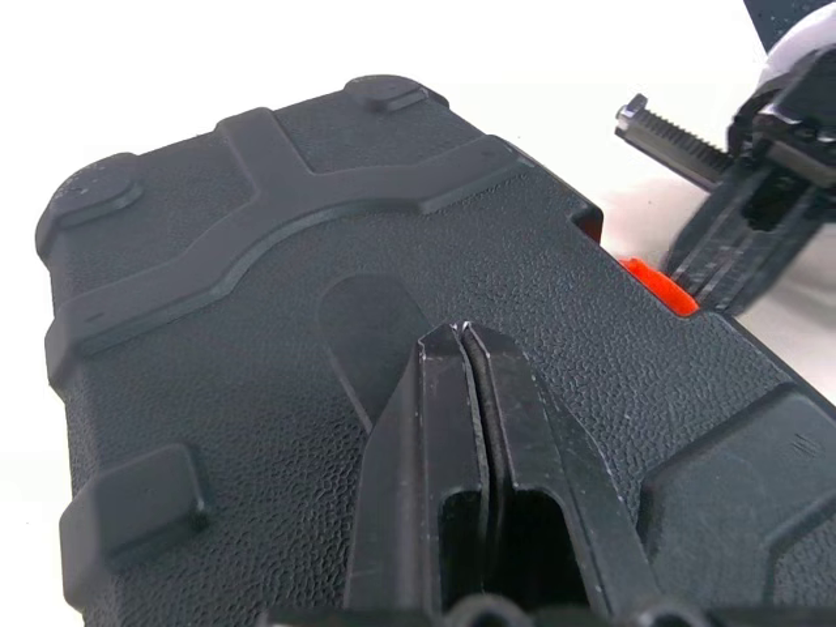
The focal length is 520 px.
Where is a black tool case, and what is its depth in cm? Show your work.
Location: (363, 379)
Opposite edges: (46, 352), (768, 352)
Size in pixels = 768 − 46 = 722 px
Physical size ≈ 15.2 cm
Depth = focal length × physical size ÷ size in pixels = 520 × 15.2 ÷ 722 = 10.9 cm
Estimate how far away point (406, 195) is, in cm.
13.1
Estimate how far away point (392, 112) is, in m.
0.16
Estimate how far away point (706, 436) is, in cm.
9.0
